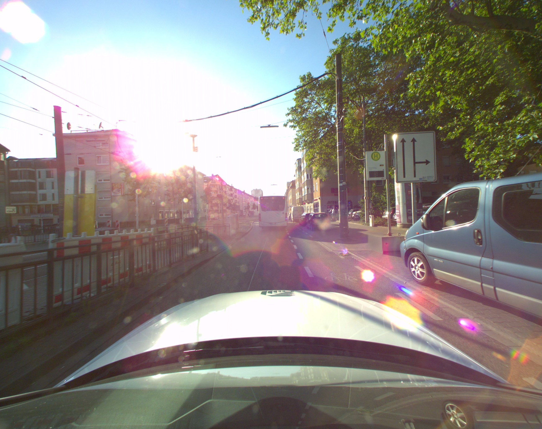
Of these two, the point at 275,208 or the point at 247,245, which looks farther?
the point at 275,208

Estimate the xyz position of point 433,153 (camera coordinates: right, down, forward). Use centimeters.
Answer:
(513, -192, 656)

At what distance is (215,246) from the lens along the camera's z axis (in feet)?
30.8

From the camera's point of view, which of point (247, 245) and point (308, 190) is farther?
point (308, 190)

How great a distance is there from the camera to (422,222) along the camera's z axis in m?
3.81

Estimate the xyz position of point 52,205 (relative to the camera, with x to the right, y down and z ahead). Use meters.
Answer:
(-59.21, -2.14, 54.03)

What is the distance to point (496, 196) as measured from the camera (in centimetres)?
266

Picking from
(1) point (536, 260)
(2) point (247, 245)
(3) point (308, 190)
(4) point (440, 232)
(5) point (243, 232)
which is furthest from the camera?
(3) point (308, 190)

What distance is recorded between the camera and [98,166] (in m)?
31.7

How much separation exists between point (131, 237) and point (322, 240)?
877 centimetres

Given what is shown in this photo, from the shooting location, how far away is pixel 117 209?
104 feet

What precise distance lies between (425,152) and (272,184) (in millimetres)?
41626

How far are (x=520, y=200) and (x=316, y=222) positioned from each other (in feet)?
46.1

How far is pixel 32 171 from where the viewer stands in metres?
53.0

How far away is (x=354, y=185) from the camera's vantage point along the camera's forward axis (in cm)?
3399

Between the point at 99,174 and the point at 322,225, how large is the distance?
35723 mm

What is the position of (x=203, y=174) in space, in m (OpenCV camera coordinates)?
(-22.73, -12.37, 64.92)

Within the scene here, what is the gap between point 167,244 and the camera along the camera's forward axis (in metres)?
5.41

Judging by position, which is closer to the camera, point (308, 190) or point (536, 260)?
point (536, 260)

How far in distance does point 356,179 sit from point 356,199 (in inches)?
130

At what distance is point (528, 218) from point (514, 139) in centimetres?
768

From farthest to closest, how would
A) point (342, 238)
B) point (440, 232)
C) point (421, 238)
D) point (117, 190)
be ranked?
1. point (117, 190)
2. point (342, 238)
3. point (421, 238)
4. point (440, 232)

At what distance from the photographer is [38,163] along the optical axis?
55867 mm
